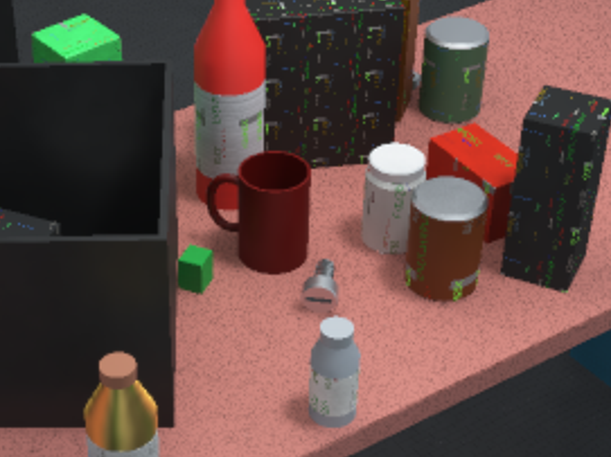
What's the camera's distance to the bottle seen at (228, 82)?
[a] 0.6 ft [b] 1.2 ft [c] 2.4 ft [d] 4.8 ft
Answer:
d
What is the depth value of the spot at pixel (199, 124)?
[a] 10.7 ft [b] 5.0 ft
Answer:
b
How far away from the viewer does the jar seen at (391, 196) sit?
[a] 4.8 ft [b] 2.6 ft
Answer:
a
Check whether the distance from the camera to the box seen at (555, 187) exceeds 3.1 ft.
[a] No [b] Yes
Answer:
b
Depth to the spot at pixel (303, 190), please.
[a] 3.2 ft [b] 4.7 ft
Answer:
b
